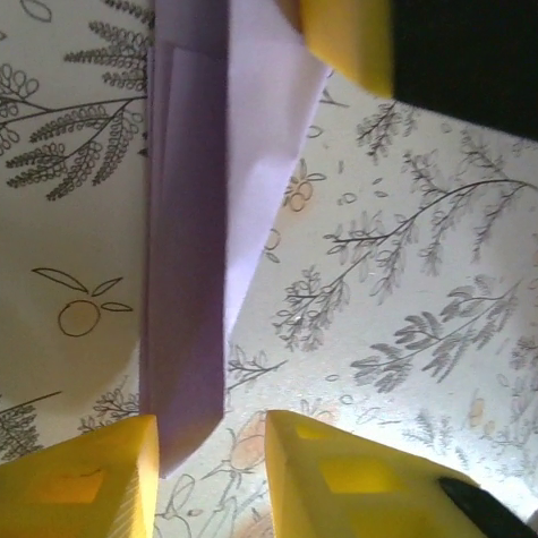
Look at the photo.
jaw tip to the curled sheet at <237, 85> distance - 3.0 inches
